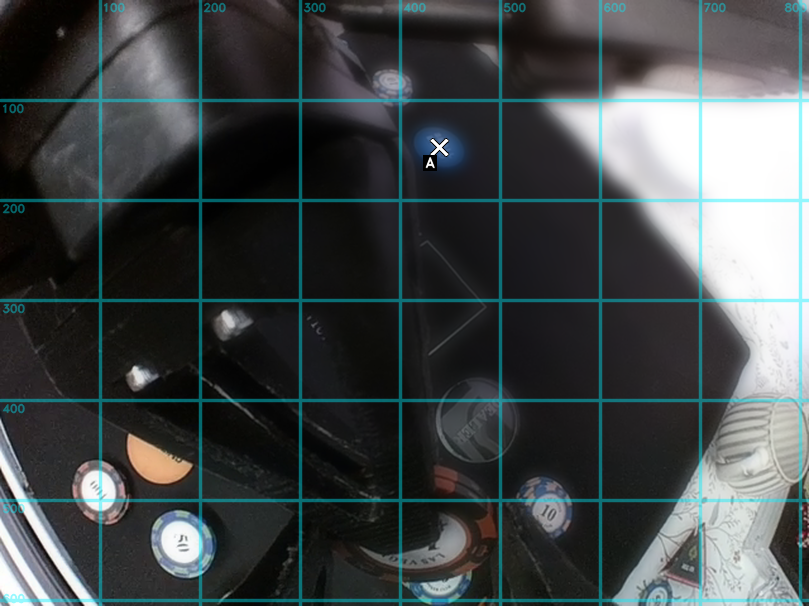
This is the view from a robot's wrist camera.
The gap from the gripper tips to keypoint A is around 34 centimetres.
